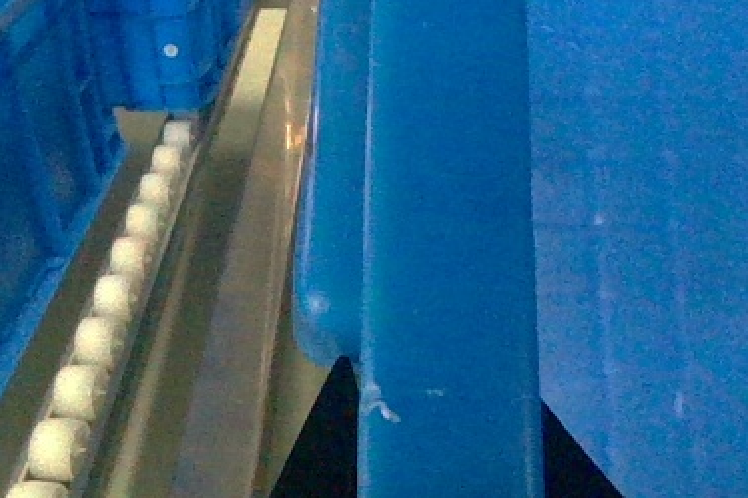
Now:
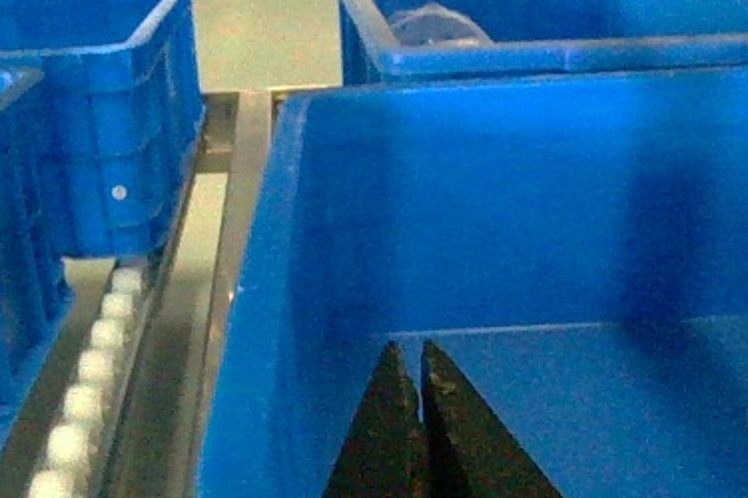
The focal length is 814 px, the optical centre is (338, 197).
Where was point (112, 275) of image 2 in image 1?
[164, 127]
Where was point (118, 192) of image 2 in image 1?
[169, 50]
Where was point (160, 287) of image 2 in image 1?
[207, 142]
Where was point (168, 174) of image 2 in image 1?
[221, 28]
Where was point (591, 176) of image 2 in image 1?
hidden
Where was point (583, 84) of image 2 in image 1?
out of view
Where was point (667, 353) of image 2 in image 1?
hidden
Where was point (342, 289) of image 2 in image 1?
hidden
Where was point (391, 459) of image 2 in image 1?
on the gripper
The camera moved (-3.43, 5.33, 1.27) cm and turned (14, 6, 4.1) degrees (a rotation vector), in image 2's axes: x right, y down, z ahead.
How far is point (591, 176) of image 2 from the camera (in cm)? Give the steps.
Match in image 1: hidden, so can't triangulate
Depth ≈ 46.8 cm
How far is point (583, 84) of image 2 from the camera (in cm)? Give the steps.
Match in image 1: out of view, so can't triangulate
Depth ≈ 44.8 cm
